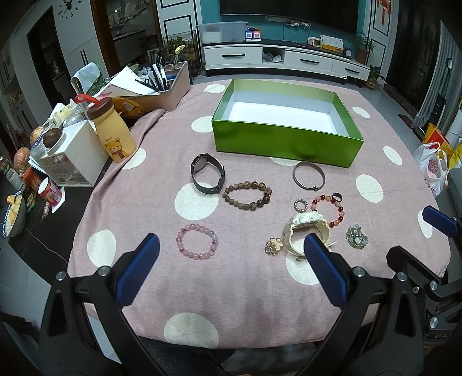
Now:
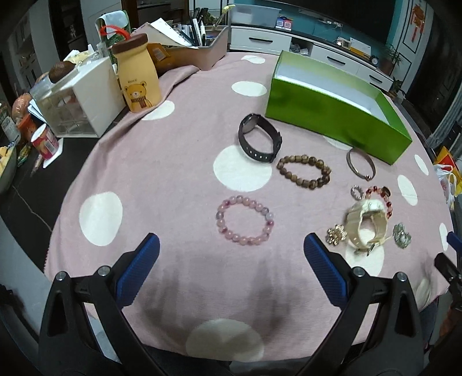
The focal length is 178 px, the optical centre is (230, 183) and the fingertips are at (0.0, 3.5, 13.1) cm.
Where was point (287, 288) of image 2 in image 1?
[230, 290]
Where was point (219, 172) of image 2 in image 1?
[178, 207]
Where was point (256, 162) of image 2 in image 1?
[206, 195]
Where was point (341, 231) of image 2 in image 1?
[275, 243]
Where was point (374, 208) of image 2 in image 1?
[305, 221]
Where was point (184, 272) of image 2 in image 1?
[158, 281]
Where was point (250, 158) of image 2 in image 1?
[201, 192]
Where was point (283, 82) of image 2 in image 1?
[222, 122]
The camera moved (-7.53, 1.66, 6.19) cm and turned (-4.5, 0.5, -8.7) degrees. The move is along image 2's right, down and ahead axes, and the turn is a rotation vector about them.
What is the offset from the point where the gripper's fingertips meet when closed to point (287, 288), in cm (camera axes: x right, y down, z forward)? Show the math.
Match in image 1: (230, 290)
Lens distortion: too large to triangulate
Estimated depth ≈ 14.4 cm
Right of the camera ≈ 5.5 cm
Down from the camera ≈ 10.2 cm
Offset = (right, down, depth) − fingertips = (5.5, 10.2, 14.4) − (0.0, 3.5, 13.1) = (5.5, 6.7, 1.3) cm
Between the fingers? no
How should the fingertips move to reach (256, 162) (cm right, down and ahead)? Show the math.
Match in image 1: (206, 195)
Lens distortion: small
Corrected for the turn = (206, 195) rotated by (4.5, -0.5, 8.7) degrees = (204, 177)
Disparity in x = 204 − 256 = -52 px
Pixels from centre = 204 − 230 = -26 px
Depth = (focal length × move right − pixels from centre × move ahead) ÷ disparity = (178 × (-7.53) − (-26) × 6.19) ÷ (-52) = (-1340.34 − (-160.94)) ÷ (-52) = -1179.4 ÷ (-52) = 22.7 cm
Right of the camera = (x − centre x) × depth ÷ focal length = (256 − 230) × 22.7 ÷ 178 = 3.3 cm
Down from the camera = (y − centre y) × depth ÷ focal length = (162 − 183) × 22.7 ÷ 178 = -2.7 cm
Offset = (right, down, depth) − fingertips = (3.3, -2.7, 22.7) − (0.0, 3.5, 13.1) = (3.3, -6.2, 9.6) cm
Between the fingers? no
